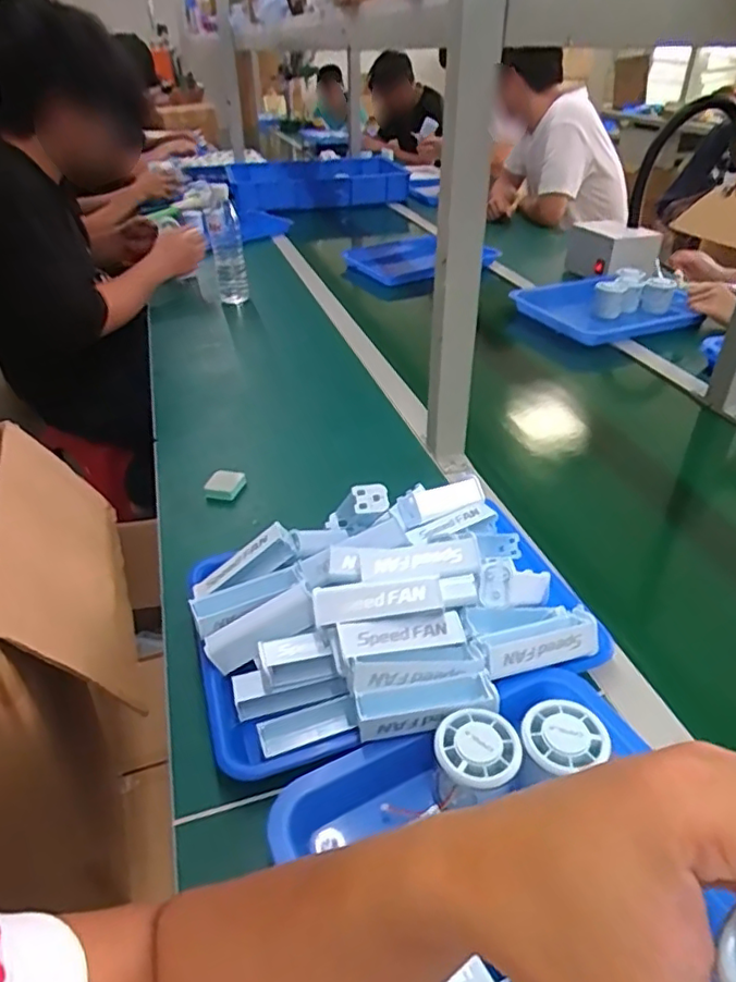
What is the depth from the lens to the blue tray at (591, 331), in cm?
122.7
